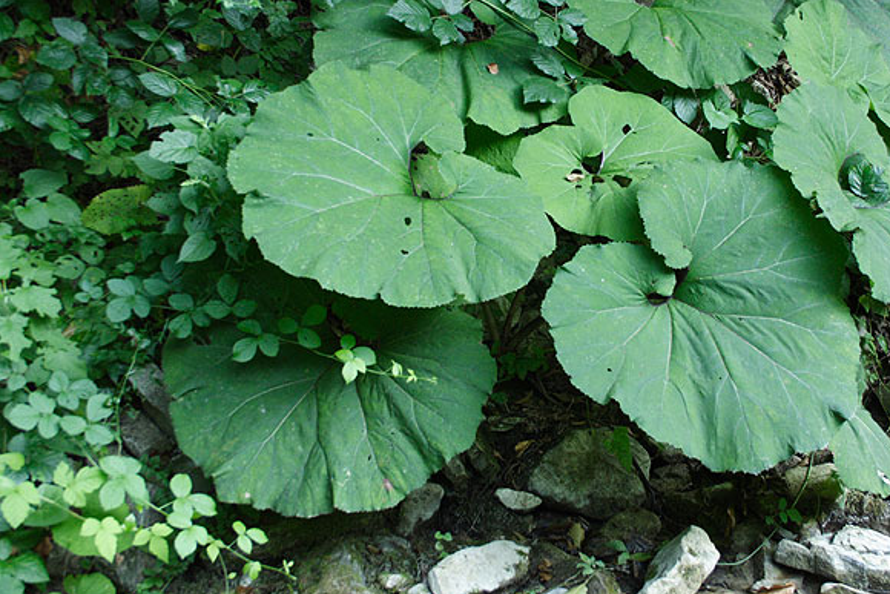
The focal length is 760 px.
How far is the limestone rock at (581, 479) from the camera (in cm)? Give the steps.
Edges: (530, 474), (646, 474)
Physical size ≈ 32.0 cm
Size in pixels = 646 − 530 = 116 px
Depth = focal length × physical size / size in pixels = 760 × 32.0 / 116 = 209.7 cm
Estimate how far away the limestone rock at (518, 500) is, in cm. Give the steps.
Edges: (494, 494), (541, 503)
Physical size ≈ 13.1 cm
Size in pixels = √((541 − 494)² + (503 − 494)²) = 48 px
Depth = focal length × physical size / size in pixels = 760 × 13.1 / 48 = 207.4 cm
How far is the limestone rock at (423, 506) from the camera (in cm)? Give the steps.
Edges: (441, 485), (396, 530)
Physical size ≈ 16.7 cm
Size in pixels = √((441 − 396)² + (530 − 485)²) = 64 px
Depth = focal length × physical size / size in pixels = 760 × 16.7 / 64 = 198.3 cm
